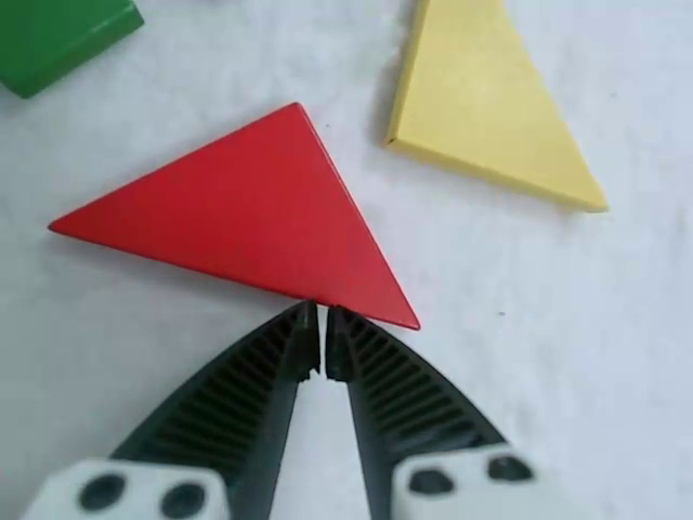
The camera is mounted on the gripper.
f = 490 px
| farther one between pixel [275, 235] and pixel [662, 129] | Pixel [662, 129] |
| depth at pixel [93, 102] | 12.9 cm |
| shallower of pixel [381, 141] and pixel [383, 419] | Pixel [383, 419] |
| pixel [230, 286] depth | 13.4 cm |
